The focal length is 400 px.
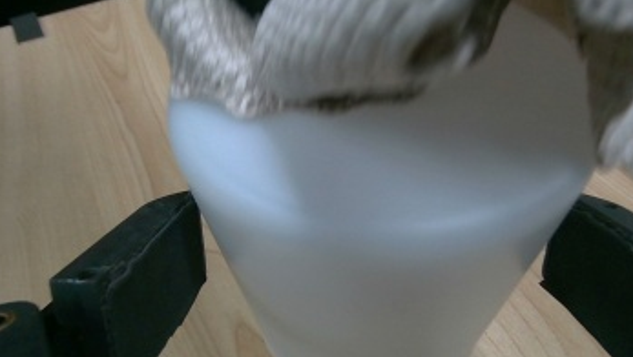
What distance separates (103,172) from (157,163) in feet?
0.101

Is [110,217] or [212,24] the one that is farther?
[110,217]

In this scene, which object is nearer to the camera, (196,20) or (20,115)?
(196,20)

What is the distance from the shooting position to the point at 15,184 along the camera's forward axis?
0.763 ft

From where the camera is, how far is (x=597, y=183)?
0.198 m

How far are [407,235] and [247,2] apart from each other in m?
0.045

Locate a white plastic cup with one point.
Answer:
(383,255)

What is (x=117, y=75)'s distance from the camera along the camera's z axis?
0.297 m

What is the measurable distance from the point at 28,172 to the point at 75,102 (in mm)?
64

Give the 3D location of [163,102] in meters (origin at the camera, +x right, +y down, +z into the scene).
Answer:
(-0.102, -0.051, 0.271)

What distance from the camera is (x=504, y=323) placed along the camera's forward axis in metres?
0.156

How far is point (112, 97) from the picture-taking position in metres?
0.281

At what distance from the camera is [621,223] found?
0.070m

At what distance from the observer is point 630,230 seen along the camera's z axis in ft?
0.223

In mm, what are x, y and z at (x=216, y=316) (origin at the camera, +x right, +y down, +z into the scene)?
(-42, 59, 171)

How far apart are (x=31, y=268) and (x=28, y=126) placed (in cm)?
11.8

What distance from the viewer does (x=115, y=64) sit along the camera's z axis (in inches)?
12.09

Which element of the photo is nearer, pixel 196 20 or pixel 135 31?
pixel 196 20
